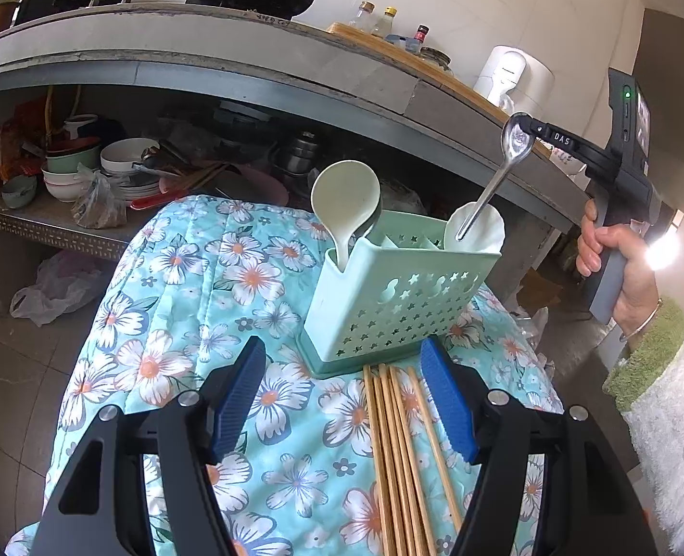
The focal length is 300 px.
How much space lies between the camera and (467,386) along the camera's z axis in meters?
0.09

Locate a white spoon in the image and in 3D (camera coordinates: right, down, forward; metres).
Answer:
[479, 231], at (0.152, -0.051, 0.299)

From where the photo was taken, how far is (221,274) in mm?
307

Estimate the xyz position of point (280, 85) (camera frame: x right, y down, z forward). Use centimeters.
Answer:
(-8.0, -24.6, 31.5)

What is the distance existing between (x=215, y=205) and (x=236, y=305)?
19.1 centimetres

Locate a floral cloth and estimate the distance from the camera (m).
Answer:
(198, 298), 0.268 m

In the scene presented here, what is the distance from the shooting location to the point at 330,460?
20.2 centimetres

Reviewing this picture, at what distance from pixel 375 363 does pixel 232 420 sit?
234mm

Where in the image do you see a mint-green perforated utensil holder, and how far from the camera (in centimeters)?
[390, 298], 23.8 centimeters

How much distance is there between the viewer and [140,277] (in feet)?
0.86

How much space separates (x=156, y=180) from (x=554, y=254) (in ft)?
15.54

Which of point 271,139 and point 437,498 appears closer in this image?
point 437,498

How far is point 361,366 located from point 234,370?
8.36 inches

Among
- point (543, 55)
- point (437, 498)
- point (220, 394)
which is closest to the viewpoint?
point (220, 394)

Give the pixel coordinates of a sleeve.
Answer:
(655, 385)

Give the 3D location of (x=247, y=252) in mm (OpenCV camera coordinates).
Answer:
(-117, -31, 349)

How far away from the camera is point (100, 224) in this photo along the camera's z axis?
1.467ft

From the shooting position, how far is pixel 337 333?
0.782 ft

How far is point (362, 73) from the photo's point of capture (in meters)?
0.30

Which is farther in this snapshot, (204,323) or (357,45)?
(357,45)

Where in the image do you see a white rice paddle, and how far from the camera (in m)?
[345, 197], 0.242 m

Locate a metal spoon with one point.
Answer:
(491, 187)

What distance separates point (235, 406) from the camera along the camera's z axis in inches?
3.34
